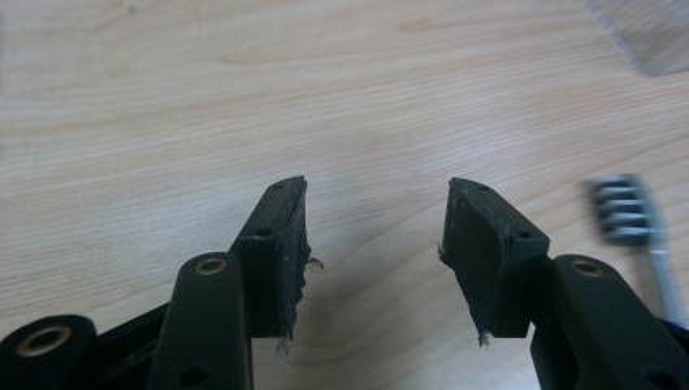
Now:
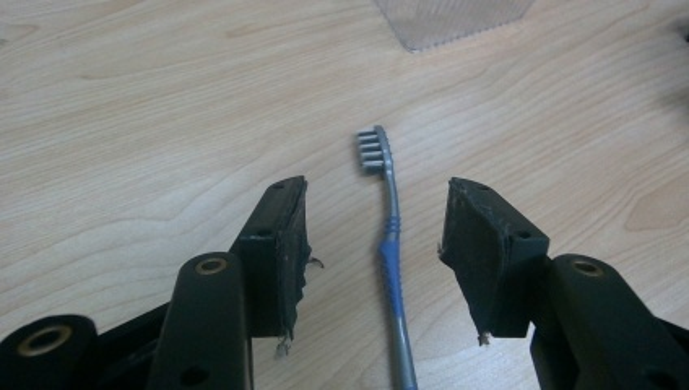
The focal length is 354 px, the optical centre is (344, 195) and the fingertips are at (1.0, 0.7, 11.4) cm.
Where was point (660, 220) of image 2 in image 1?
out of view
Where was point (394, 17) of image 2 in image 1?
[618, 28]
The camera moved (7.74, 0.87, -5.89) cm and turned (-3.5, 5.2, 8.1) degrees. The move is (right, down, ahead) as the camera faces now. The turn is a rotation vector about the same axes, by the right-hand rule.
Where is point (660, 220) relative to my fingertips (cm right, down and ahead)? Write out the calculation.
Match in image 1: out of view, so can't triangulate
Depth by eye ≈ 20.7 cm
Right of the camera ≈ 18.7 cm
Down from the camera ≈ 1.5 cm
Offset = (right, down, depth) − fingertips = (18.7, 1.5, 20.7) − (1.0, 0.7, 11.4) = (17.7, 0.8, 9.3) cm
Between the fingers? no
